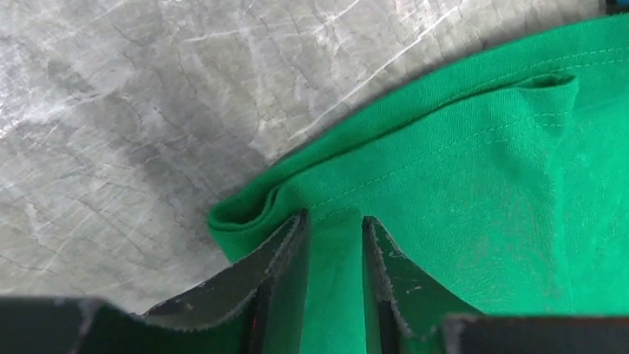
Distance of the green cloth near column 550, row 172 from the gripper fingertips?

9.9 cm.

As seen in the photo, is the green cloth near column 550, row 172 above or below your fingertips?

Above.

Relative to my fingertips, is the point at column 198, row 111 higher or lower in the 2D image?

Higher.

